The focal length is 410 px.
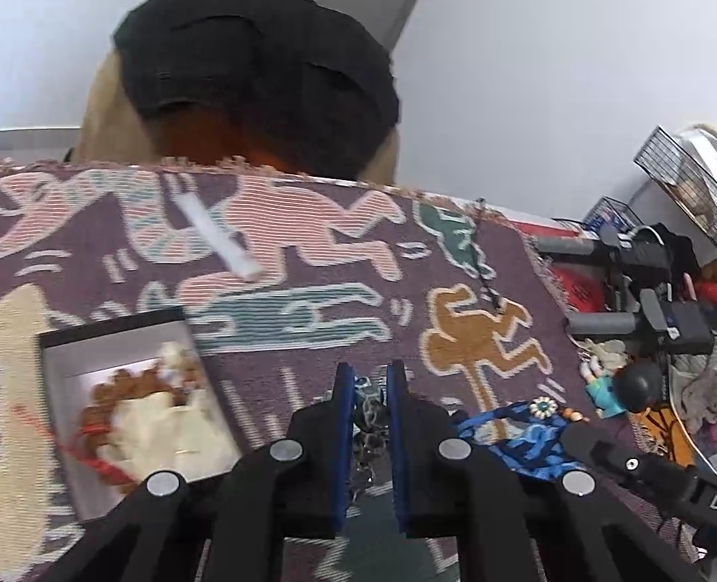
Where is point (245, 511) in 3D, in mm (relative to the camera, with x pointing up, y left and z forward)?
(-41, 21, 65)

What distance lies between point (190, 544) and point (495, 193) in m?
1.24

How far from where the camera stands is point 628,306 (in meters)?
0.48

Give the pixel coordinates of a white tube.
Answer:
[218, 239]

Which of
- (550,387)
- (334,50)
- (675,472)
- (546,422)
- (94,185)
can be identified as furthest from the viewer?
(334,50)

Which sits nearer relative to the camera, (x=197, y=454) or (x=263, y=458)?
(x=263, y=458)

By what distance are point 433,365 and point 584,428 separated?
0.690 feet

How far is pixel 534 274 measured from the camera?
1.821 ft

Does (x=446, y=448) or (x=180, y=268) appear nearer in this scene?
(x=446, y=448)

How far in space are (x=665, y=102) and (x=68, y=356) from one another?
110.1 cm

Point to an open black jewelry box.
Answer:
(133, 402)

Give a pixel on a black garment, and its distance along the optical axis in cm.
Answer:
(258, 75), 52.0 cm

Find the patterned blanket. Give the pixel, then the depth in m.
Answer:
(304, 278), 0.384 m

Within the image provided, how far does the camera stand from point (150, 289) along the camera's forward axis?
30.9 cm

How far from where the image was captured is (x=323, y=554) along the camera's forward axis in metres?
0.23

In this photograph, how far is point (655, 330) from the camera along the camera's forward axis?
0.41 m

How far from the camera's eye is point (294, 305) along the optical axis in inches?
14.14

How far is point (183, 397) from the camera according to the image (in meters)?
0.23

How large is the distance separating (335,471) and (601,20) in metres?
1.19

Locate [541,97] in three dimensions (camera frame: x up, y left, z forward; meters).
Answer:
(0.548, -0.521, 0.970)

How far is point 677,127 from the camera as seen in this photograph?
0.64 meters
